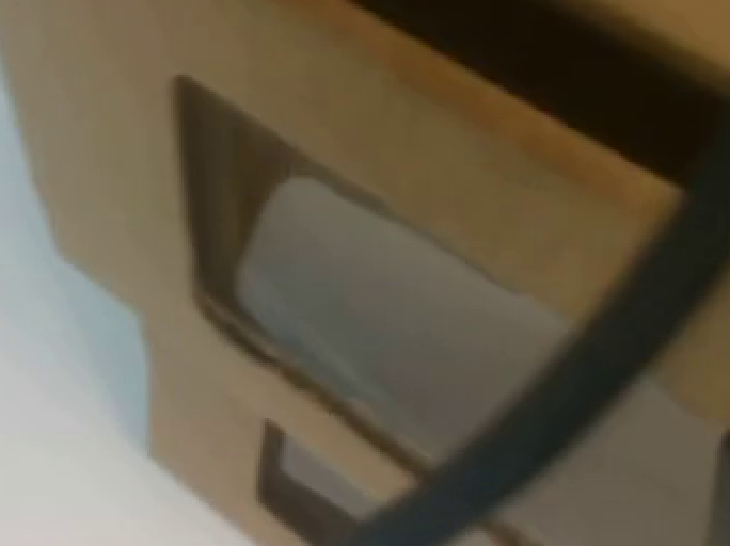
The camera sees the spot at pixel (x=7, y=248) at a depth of 20.3 inches.
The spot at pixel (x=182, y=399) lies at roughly 16.3 inches from the camera.
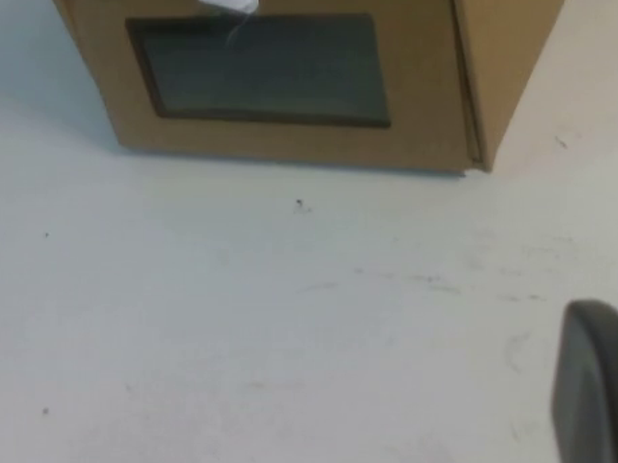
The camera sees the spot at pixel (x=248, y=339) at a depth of 17.9 inches.
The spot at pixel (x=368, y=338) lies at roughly 17.0 inches from the camera.
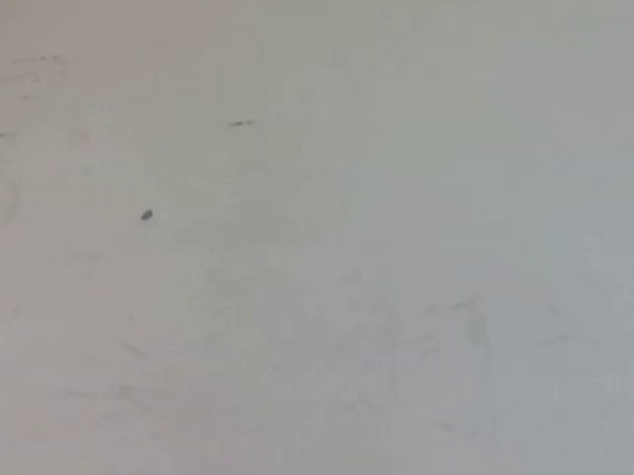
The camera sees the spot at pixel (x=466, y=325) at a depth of 12.3 inches.
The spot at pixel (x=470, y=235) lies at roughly 13.3 inches from the camera.
